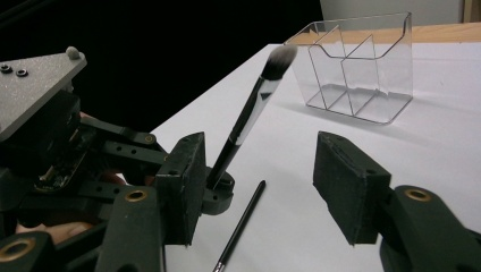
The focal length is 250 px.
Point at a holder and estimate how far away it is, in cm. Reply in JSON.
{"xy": [353, 62], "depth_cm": 25.3}
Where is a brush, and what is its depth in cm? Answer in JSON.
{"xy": [283, 53], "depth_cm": 8.2}
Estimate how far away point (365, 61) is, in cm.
24.1
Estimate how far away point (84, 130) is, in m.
0.16
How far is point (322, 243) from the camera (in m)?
0.21
